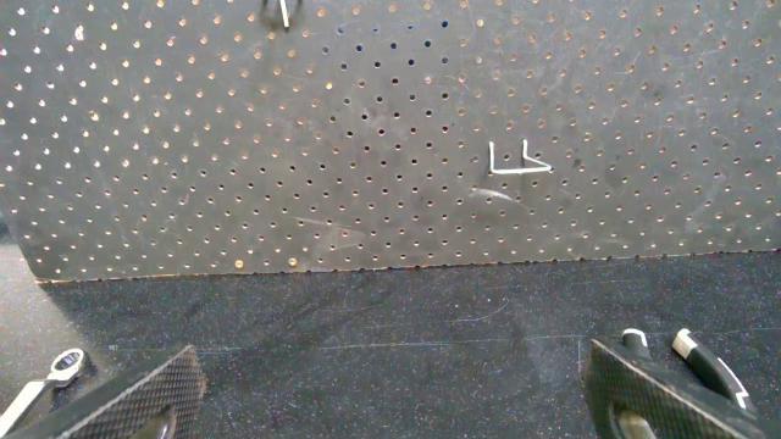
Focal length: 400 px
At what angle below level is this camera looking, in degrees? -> 30
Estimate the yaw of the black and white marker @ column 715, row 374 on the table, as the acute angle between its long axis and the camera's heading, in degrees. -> 8
